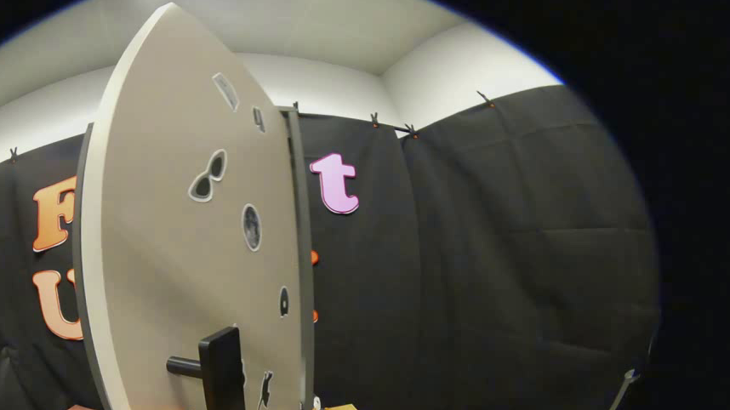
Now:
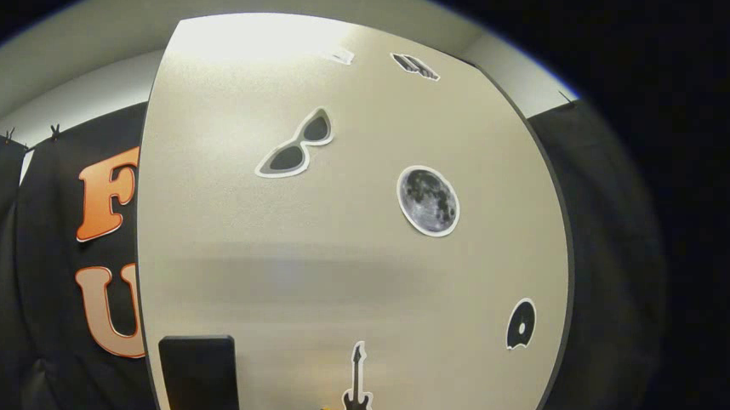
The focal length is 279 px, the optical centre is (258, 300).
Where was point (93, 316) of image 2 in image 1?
[47, 310]
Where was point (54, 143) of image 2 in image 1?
[12, 165]
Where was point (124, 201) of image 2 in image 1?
[69, 220]
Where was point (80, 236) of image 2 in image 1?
[35, 247]
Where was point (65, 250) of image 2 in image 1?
[24, 258]
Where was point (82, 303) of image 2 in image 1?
[38, 299]
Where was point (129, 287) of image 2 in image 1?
[73, 286]
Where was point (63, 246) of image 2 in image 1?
[22, 254]
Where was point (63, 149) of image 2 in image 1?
[19, 171]
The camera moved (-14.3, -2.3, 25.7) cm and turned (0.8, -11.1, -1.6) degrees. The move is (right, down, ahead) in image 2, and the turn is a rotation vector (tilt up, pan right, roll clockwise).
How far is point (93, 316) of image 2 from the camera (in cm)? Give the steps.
In image 1: (47, 310)
Lens distortion: too large to triangulate
Depth by eye: about 76.8 cm
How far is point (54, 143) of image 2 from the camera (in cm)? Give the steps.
In image 1: (12, 165)
Lens distortion: too large to triangulate
Depth by eye: about 72.8 cm
